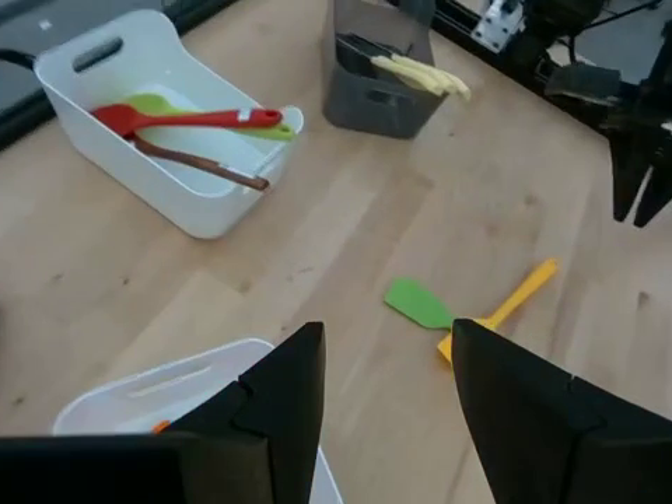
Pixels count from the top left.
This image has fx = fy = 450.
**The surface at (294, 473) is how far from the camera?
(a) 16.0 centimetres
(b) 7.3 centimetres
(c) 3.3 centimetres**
b

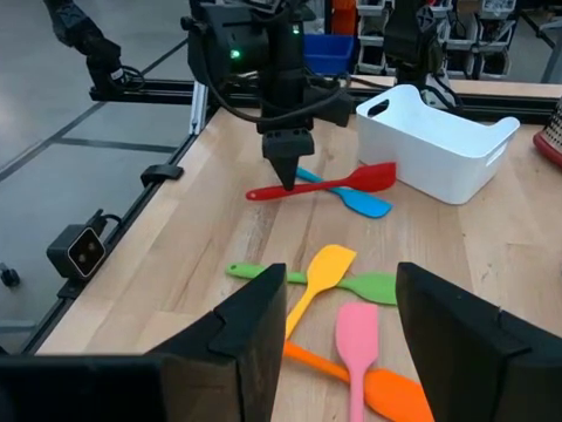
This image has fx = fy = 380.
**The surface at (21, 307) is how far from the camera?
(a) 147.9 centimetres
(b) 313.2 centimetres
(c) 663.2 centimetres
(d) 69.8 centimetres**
a

